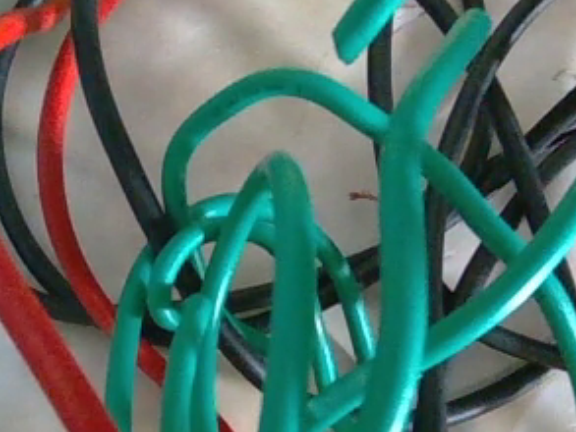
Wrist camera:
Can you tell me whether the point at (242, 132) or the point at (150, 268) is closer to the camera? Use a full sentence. Out of the point at (242, 132) and the point at (150, 268), closest to the camera is the point at (150, 268).
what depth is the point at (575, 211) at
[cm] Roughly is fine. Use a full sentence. The distance from the camera to the point at (575, 211) is 8 cm.
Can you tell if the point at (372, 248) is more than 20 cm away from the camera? No
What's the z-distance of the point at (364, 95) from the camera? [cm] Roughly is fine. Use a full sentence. The camera sees the point at (364, 95) at a depth of 12 cm.
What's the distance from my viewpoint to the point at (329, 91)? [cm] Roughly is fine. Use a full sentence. The photo places the point at (329, 91) at a depth of 9 cm.
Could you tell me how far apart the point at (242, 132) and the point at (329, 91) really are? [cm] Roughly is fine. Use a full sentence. The distance of the point at (242, 132) from the point at (329, 91) is about 3 cm.
